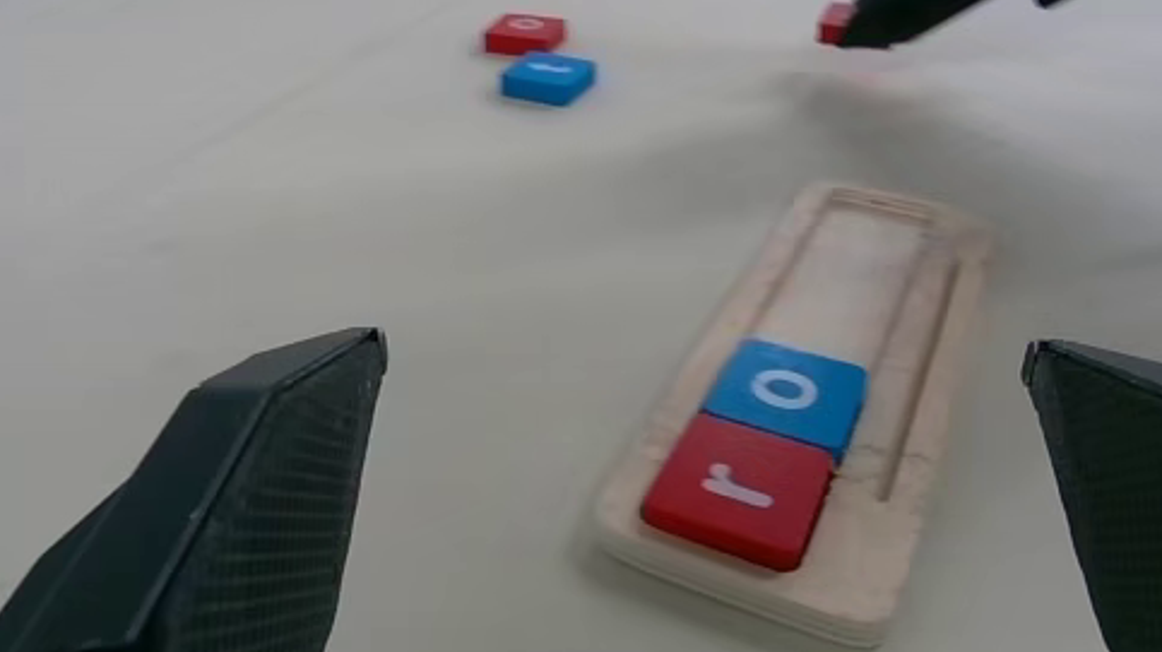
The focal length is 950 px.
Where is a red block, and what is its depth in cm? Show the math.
Location: (739, 489)
Endpoints: (664, 465), (817, 516)
Size in the image = √((817 − 664)² + (516 − 465)²) = 161 px
Real size ≈ 3.1 cm
Distance from the camera = focal length × real size / size in the image = 950 × 3.1 / 161 = 18.3 cm
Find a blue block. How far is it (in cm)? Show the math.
Location: (775, 388)
Endpoints: (722, 368), (858, 415)
Size in the image = √((858 − 722)² + (415 − 368)²) = 144 px
Real size ≈ 3.1 cm
Distance from the camera = focal length × real size / size in the image = 950 × 3.1 / 144 = 20.5 cm
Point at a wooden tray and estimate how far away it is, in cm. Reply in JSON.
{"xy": [867, 277], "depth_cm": 26.0}
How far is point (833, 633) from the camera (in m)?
0.17
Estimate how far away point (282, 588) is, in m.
0.07
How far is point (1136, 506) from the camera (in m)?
0.08
